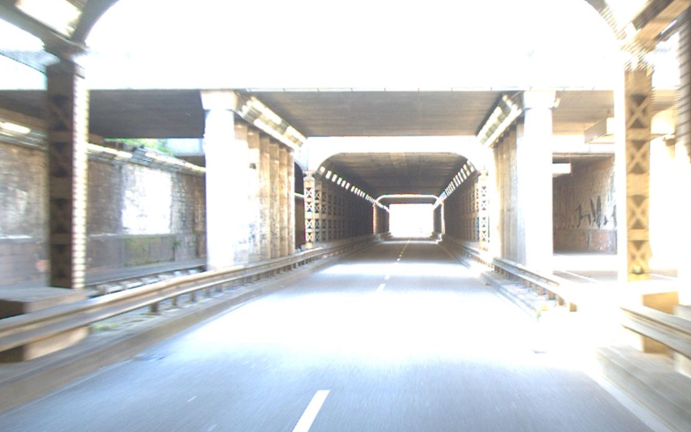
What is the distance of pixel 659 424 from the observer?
8.06 metres

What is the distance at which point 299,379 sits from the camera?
1060 cm

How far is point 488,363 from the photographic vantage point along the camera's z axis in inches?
467

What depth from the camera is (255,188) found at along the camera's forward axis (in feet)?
93.7

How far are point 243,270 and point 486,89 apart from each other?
23.5 ft

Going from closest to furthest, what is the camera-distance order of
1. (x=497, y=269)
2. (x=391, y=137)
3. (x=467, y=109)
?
(x=467, y=109) → (x=497, y=269) → (x=391, y=137)

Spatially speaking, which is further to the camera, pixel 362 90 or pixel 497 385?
pixel 362 90

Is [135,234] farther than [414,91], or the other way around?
[135,234]

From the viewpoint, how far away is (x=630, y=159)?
13298mm

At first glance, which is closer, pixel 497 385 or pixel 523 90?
pixel 497 385

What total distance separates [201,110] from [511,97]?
30.3ft

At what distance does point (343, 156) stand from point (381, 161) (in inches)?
169

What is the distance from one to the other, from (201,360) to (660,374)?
582 cm

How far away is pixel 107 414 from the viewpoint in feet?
29.4

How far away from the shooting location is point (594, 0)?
532 inches

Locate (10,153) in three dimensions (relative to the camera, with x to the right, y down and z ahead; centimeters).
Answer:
(-885, -159, 2756)

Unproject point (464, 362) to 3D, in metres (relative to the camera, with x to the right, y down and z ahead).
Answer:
(1.44, 1.70, 12.03)

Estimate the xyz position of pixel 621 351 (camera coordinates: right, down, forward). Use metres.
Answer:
(3.10, 1.46, 11.03)

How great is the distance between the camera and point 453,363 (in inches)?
465

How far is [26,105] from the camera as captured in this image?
28319 millimetres

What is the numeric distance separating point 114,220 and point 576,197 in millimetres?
29019

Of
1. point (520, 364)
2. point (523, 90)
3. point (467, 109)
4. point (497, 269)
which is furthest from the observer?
point (497, 269)

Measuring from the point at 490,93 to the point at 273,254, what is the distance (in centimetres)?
1062
